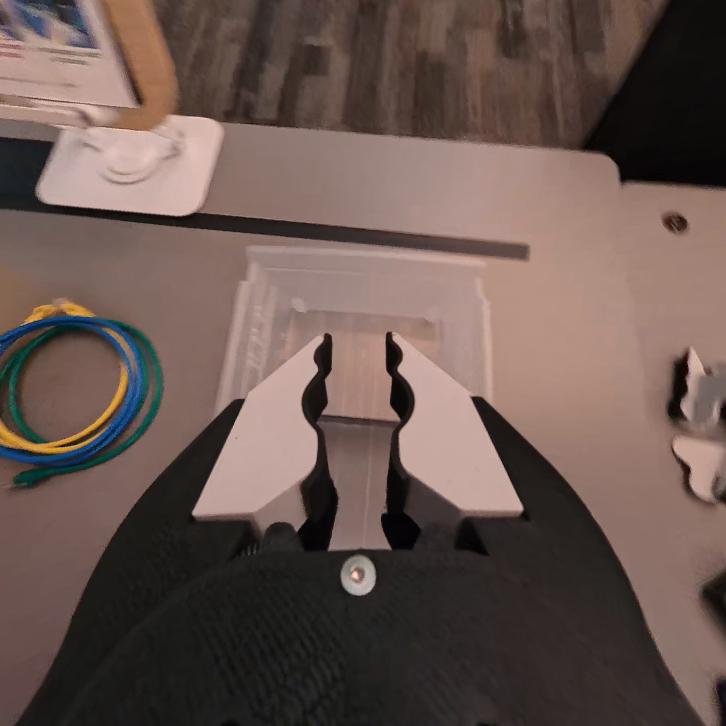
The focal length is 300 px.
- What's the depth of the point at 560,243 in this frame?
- 15.3 in.
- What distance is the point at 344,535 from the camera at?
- 12.0 in.
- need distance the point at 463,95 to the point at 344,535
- 72.4 in.
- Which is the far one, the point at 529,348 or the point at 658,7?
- The point at 658,7.
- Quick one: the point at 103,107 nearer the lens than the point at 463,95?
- Yes.
